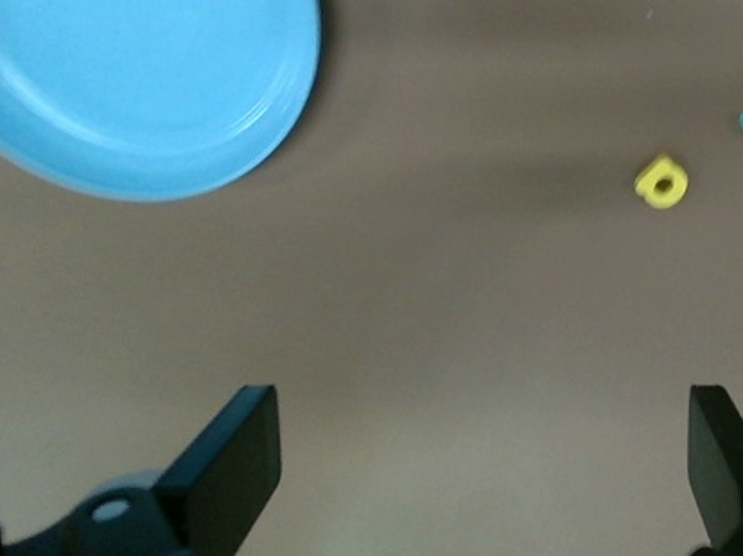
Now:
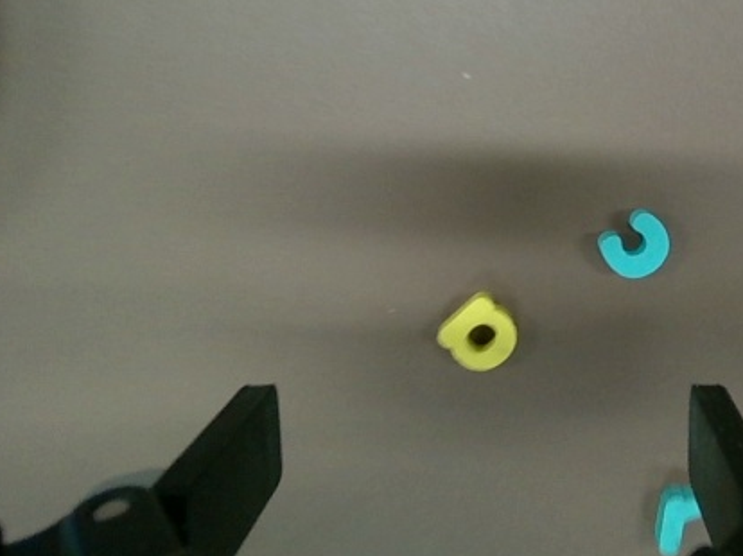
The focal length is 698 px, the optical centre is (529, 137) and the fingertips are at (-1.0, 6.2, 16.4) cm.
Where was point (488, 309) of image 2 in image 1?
[669, 168]
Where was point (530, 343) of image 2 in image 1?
[695, 189]
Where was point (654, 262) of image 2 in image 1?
out of view
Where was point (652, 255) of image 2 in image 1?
out of view
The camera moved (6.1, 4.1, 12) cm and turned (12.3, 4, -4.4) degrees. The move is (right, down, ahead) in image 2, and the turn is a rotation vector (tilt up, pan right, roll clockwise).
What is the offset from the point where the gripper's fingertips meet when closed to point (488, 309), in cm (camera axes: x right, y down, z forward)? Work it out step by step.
In image 1: (669, 168)
Lens distortion: small
With the camera's turn undone = (669, 168) rotated by (-12.3, -4, 4.4) degrees = (614, 330)
Shift in x = 614 - 488 = 126 px
Pixels from centre = 614 - 529 = 85 px
Depth = (focal length × move right - pixels from centre × move ahead) / shift = (698 × 6.1 - 85 × 12) / 126 = (4257.8 - 1020) / 126 = 3237.8 / 126 = 25.7 cm
Right of the camera = (x - centre x) × depth / focal length = (488 - 529) × 25.7 / 698 = -1.5 cm
Down from the camera = (y - centre y) × depth / focal length = (309 - 137) × 25.7 / 698 = 6.3 cm
From the fingertips = (right, down, depth) - fingertips = (-1.5, 6.3, 25.7) - (-1.0, 6.2, 16.4) = (-0.5, 0.1, 9.3) cm
Between the fingers? no
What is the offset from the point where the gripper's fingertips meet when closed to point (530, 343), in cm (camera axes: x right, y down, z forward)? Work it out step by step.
In image 1: (695, 189)
Lens distortion: small
With the camera's turn undone = (695, 189) rotated by (-12.3, -4, 4.4) degrees = (640, 354)
Shift in x = 640 - 530 = 110 px
Pixels from centre = 640 - 529 = 111 px
Depth = (focal length × move right - pixels from centre × move ahead) / shift = (698 × 6.1 - 111 × 12) / 110 = (4257.8 - 1332) / 110 = 2925.8 / 110 = 26.6 cm
Right of the camera = (x - centre x) × depth / focal length = (530 - 529) × 26.6 / 698 = 0.0 cm
Down from the camera = (y - centre y) × depth / focal length = (343 - 137) × 26.6 / 698 = 7.9 cm
From the fingertips = (right, down, depth) - fingertips = (0.0, 7.9, 26.6) - (-1.0, 6.2, 16.4) = (1.0, 1.7, 10.2) cm
Between the fingers? no
